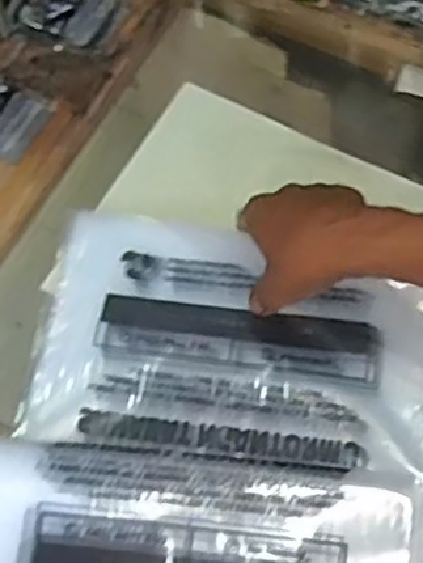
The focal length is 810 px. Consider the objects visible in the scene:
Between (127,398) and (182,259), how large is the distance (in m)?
0.111

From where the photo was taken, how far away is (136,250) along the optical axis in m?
0.613

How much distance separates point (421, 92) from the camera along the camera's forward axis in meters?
0.658

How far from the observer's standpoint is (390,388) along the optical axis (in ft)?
1.800

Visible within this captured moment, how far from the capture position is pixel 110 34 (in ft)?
2.330

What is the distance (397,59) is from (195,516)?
1.343 feet

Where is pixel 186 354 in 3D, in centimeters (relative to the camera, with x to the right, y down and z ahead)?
(-1.7, 5.2, 57.9)

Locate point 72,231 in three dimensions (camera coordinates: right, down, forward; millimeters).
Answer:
(-103, -38, 620)

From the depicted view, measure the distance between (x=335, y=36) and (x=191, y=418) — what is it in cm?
36.0

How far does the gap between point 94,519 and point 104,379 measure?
3.86 inches

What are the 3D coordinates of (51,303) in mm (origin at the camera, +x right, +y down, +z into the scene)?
(-117, 16, 609)

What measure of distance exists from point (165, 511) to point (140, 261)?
0.614 ft

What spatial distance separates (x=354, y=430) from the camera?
0.547m

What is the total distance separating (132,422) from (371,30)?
0.381m

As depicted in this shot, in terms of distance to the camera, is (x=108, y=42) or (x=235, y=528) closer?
(x=235, y=528)

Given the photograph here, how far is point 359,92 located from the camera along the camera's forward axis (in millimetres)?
815

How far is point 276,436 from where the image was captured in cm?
55.2

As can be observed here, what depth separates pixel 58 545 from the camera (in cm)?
52.6

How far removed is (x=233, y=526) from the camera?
51.4 cm
